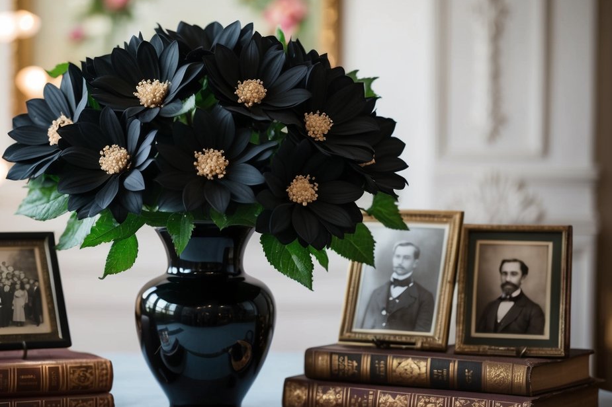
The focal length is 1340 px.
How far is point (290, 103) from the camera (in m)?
1.260
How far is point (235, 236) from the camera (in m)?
1.348
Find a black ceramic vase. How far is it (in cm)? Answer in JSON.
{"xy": [206, 326], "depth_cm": 131.4}
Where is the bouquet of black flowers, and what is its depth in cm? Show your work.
Position in the image: (209, 147)
Edge pixels: (10, 135), (405, 163)
Span in pixels = √((405 - 10)² + (163 - 135)²) = 396 px
True span ≈ 37.6 cm
Distance = focal length × true span / span in pixels = 1340 × 37.6 / 396 = 127.2 cm
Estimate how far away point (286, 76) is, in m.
1.278
